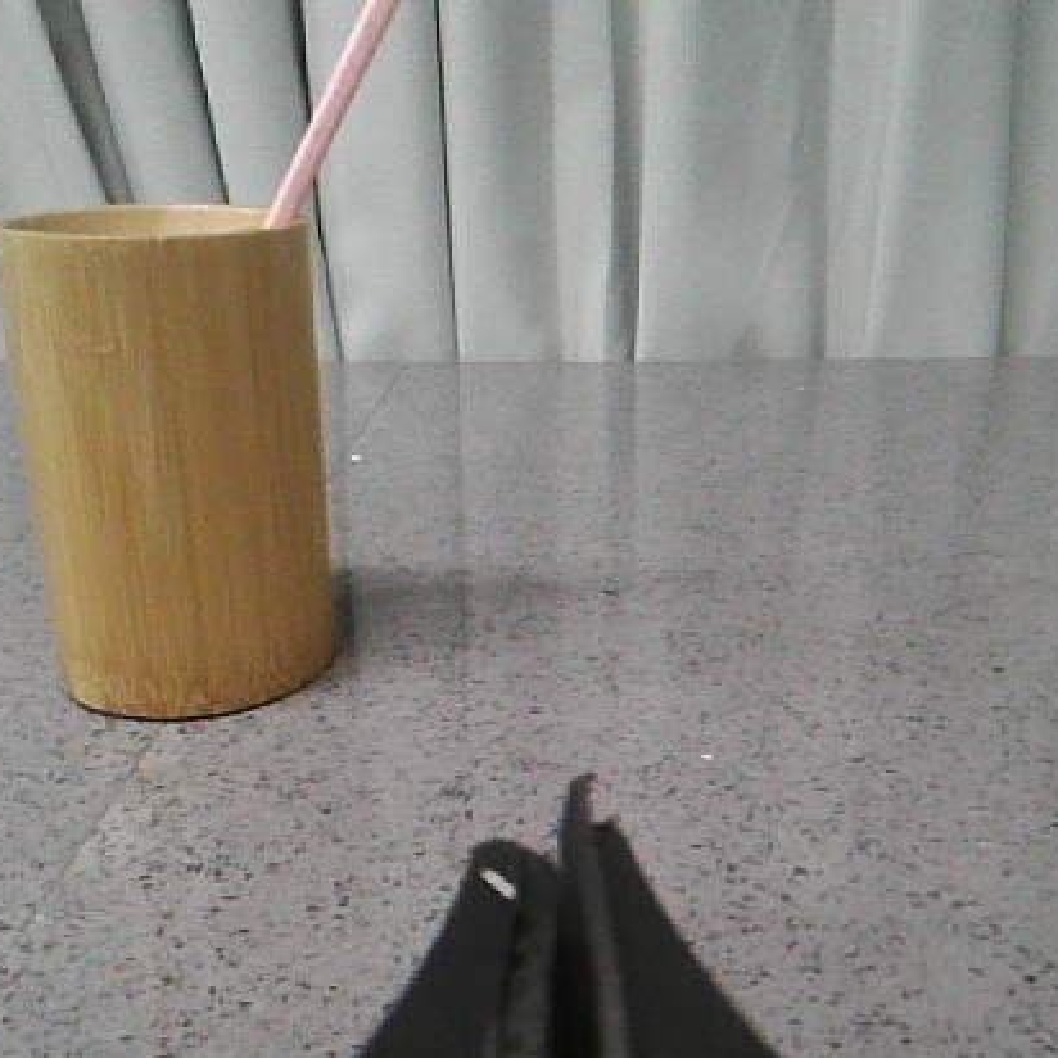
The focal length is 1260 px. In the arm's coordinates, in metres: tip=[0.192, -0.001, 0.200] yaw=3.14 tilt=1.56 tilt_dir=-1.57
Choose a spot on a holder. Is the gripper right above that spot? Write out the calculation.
Holder: pixel (173, 458)
Going straight down, the gripper lands: below the image
Offset right in the image ≈ -0.095 m
Offset up in the image ≈ 0.214 m
Image right, in the arm's axes = (cos(yaw), sin(yaw)) = (cos(3.14), sin(3.14)) = (-1.000, 0.002)
Image up, in the arm's axes = (-sin(yaw), cos(yaw)) = (-0.002, -1.000)
Move = offset right · image right + offset up · image up = -0.095 · (-1.000, 0.002) + 0.214 · (-0.002, -1.000) = (0.095, -0.214) m
Target = tip + move = (0.192, -0.001) + (0.095, -0.214) = (0.287, -0.215) m
Length of the move = √(0.095² + (-0.214)²) = 0.234 m
Lined up (within 0.02 m)? 0.234 ≥ 0.02, so no
